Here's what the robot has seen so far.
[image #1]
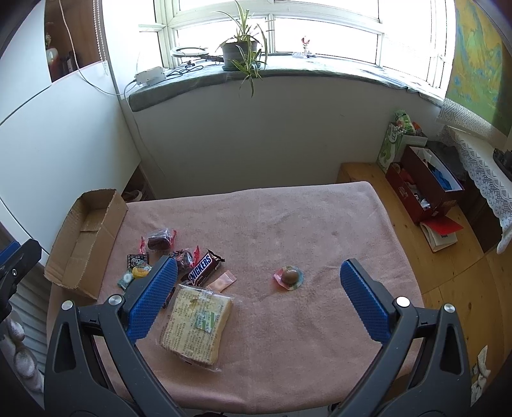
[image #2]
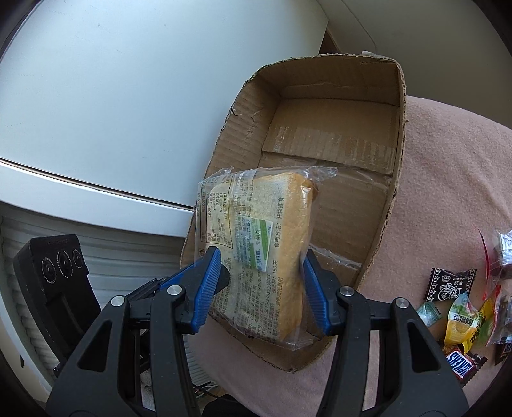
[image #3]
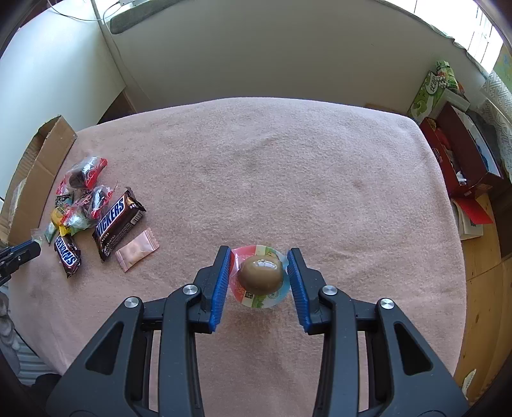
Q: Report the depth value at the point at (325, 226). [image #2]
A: 6.8 in.
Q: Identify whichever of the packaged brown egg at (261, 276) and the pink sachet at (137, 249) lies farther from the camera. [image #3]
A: The pink sachet.
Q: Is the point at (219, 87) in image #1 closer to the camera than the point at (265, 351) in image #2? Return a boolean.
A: False
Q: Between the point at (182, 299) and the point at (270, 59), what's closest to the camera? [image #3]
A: The point at (182, 299).
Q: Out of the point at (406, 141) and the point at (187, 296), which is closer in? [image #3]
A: The point at (187, 296).
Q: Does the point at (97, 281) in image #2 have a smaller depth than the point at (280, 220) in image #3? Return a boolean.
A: False
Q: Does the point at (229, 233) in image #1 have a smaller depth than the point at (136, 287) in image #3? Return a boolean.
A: False
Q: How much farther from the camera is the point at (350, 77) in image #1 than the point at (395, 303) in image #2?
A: 20.4 in.
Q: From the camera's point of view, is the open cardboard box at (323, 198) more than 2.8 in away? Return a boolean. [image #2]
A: True
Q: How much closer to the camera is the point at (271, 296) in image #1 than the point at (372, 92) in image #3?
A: 11.1 in.
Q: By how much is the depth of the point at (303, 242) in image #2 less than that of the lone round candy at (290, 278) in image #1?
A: 6.9 in.
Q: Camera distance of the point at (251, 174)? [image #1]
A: 35.2 in.
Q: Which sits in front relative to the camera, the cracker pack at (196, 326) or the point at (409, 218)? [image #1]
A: The cracker pack at (196, 326).
